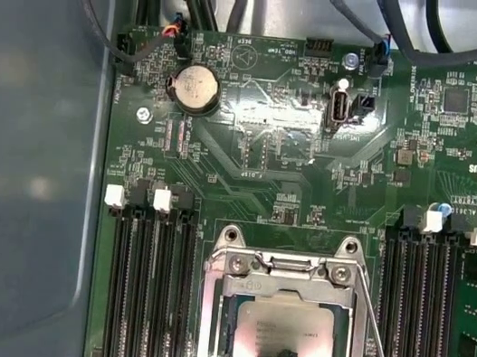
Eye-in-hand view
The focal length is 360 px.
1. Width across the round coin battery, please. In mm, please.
I'd say 22 mm.
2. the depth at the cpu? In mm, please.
Looks like 160 mm.
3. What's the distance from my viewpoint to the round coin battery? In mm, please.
165 mm, roughly.
